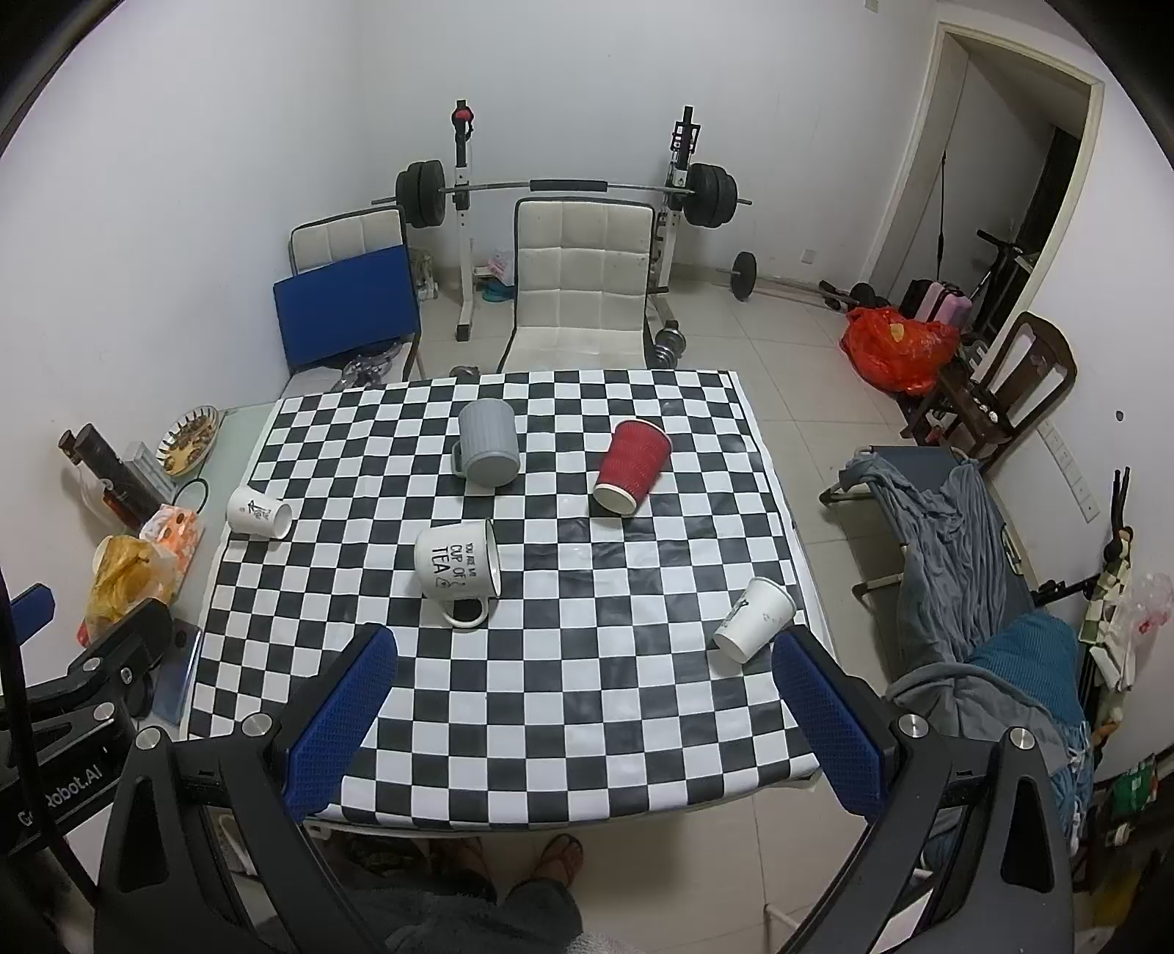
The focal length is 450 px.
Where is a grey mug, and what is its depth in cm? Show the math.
Position in the image: (486, 459)
Edges: (483, 398), (488, 486)
Size in the image = √((488 − 483)² + (486 − 398)²) = 88 px
Physical size ≈ 12.8 cm
Distance = focal length × physical size ÷ size in the image = 450 × 12.8 ÷ 88 = 65.5 cm
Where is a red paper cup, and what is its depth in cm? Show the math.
Position in the image: (637, 452)
Edges: (608, 509), (651, 424)
Size in the image = √((651 − 608)² + (509 − 424)²) = 95 px
Physical size ≈ 13.2 cm
Distance = focal length × physical size ÷ size in the image = 450 × 13.2 ÷ 95 = 62.5 cm
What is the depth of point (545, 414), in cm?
73.4
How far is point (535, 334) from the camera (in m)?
1.361
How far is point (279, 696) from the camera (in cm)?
44.5
